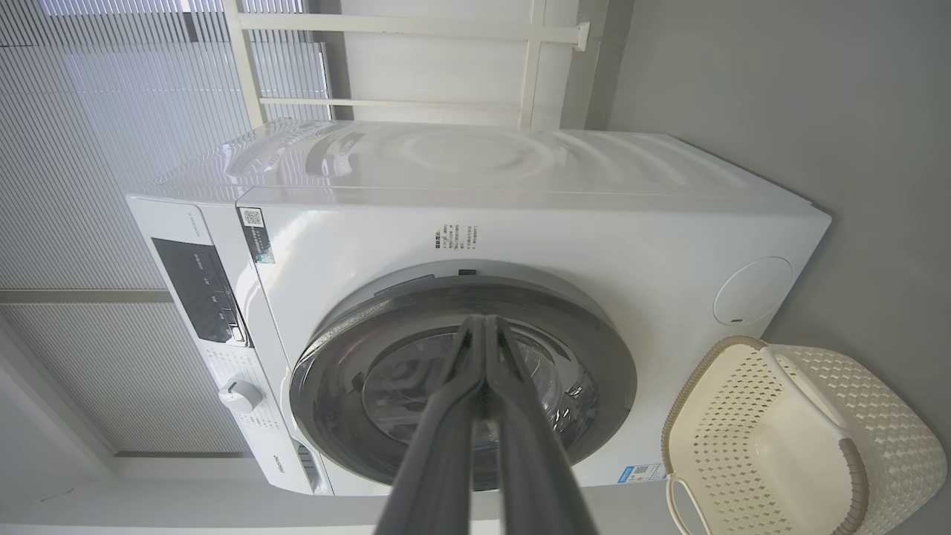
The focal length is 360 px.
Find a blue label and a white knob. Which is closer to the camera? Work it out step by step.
Blue label: at (643, 472), depth ~ 71.7 cm
White knob: at (238, 396), depth ~ 52.2 cm
Compare the depths: 52.2 < 71.7
Closer: white knob
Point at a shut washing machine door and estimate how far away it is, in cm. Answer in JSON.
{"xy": [348, 386], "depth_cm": 51.5}
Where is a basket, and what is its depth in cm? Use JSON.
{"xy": [876, 438], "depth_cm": 31.4}
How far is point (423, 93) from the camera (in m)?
1.173
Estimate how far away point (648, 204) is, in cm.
42.8
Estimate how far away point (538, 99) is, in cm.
120.6
